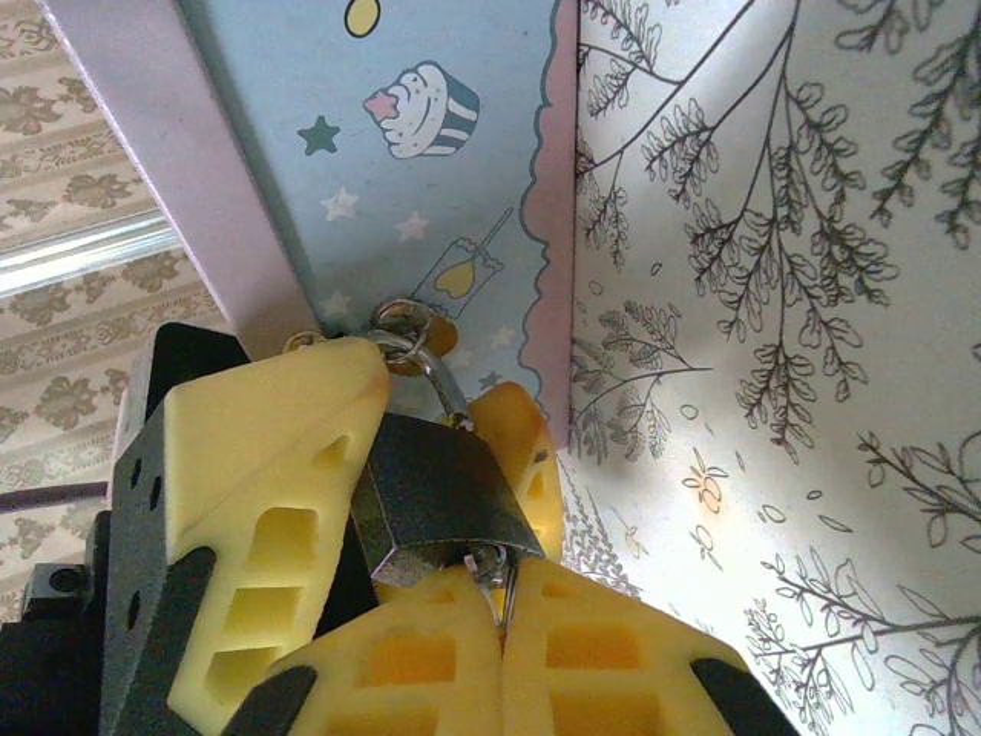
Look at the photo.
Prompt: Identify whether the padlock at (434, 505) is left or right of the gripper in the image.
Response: Left.

